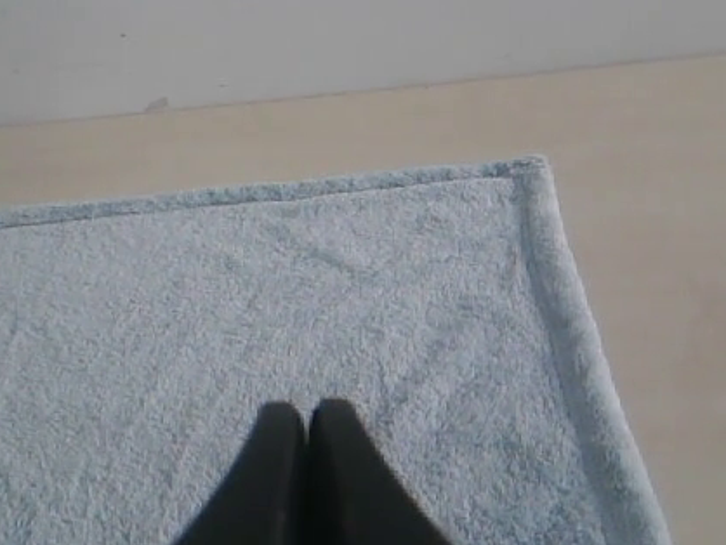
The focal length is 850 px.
Q: If you measured straight from pixel (112, 58) to the towel @ (106, 377) with a ruler, what would you get, in inches? A rough figure will do.
A: 14
Q: Estimate the camera's range to pixel (287, 445). I need it in inches. A rough figure will do.
A: 4
Q: What's the distance to the towel @ (106, 377) from the camera position, in inches? A rough figure will do.
A: 16
Q: Quick check: how far is pixel (51, 170) from pixel (287, 445), in inches? A rough figure will do.
A: 23
Q: Is pixel (112, 58) or is pixel (683, 407) the farther one from the camera?
A: pixel (112, 58)
Q: Next: pixel (51, 170) or pixel (415, 259), which is closer to the camera?
A: pixel (415, 259)
